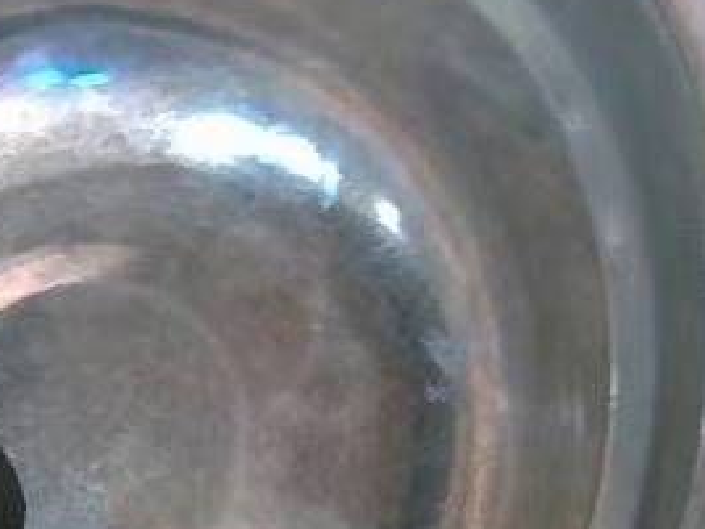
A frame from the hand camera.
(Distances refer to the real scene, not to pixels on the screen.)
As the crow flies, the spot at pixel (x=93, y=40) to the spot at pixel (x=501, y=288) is 6 cm.
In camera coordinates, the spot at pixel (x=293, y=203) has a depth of 13 cm.
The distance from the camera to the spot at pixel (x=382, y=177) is 13 cm.
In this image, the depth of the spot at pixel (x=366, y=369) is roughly 12 cm.
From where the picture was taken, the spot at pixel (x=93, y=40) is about 14 cm away.
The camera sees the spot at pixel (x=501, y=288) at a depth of 11 cm.
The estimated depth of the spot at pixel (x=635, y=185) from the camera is 9 cm.
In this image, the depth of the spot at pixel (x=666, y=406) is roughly 8 cm.
